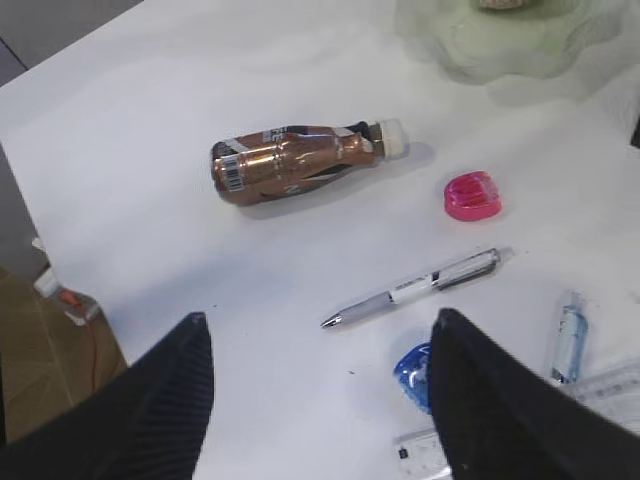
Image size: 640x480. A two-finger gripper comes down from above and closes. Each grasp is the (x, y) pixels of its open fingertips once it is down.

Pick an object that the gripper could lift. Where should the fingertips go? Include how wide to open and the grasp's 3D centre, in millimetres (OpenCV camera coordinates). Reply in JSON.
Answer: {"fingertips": [[430, 201], [513, 197]], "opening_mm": 63, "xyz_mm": [120, -17, 393]}

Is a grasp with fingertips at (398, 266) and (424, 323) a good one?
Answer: Yes

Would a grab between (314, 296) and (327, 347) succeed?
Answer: No

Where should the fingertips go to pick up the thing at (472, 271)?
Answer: [[401, 275], [420, 312]]

